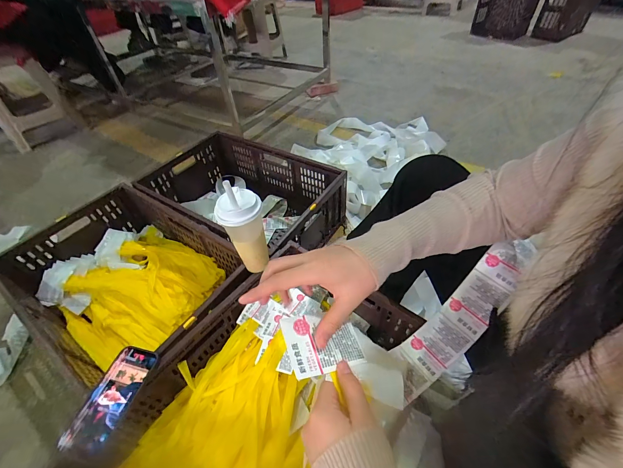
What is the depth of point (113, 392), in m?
0.462
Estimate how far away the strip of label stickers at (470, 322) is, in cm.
38.7
